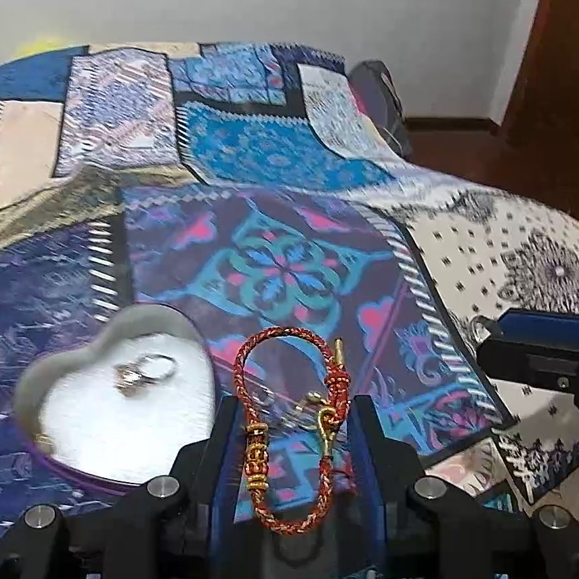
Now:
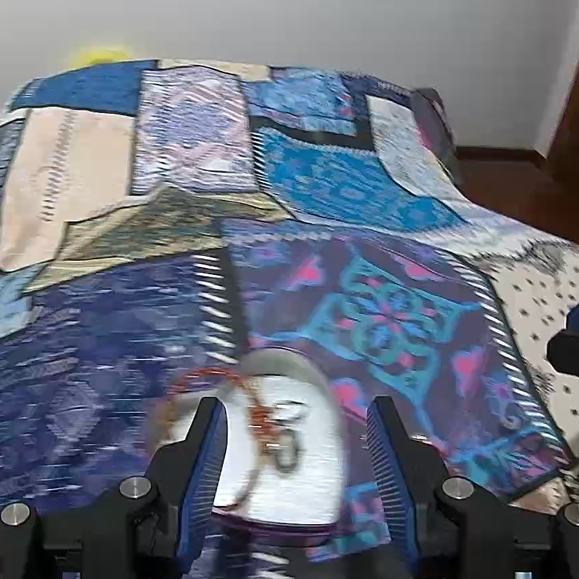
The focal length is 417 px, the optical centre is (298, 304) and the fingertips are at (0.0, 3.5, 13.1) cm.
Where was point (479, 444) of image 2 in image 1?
[390, 403]
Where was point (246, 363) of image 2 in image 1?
[116, 321]
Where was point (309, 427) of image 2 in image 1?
[178, 383]
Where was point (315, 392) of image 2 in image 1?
[188, 347]
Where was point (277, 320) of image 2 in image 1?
[164, 280]
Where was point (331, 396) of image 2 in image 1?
[204, 350]
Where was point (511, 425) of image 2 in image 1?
[431, 381]
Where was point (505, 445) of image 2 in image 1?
[423, 403]
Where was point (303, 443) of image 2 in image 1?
[172, 400]
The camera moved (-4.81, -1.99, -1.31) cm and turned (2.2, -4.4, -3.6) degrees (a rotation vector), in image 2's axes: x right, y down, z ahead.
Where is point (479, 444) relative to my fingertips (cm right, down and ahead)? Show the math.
Match in image 1: (390, 403)
Lens distortion: too large to triangulate
Depth ≈ 23.5 cm
Right of the camera ≈ 11.4 cm
Down from the camera ≈ 8.9 cm
Offset = (right, down, depth) - fingertips = (11.4, 8.9, 23.5) - (0.0, 3.5, 13.1) = (11.4, 5.4, 10.4) cm
If I closed now, would that point be between the fingertips? no
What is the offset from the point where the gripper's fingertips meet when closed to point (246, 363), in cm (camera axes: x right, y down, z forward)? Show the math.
Match in image 1: (116, 321)
Lens distortion: too large to triangulate
Depth ≈ 21.1 cm
Right of the camera = (x - centre x) * depth / focal length = (246 - 298) * 21.1 / 417 = -2.6 cm
Down from the camera = (y - centre y) * depth / focal length = (363 - 304) * 21.1 / 417 = 3.0 cm
Offset = (right, down, depth) - fingertips = (-2.6, 3.0, 21.1) - (0.0, 3.5, 13.1) = (-2.6, -0.5, 8.0) cm
If I closed now, would that point be between the fingertips? no
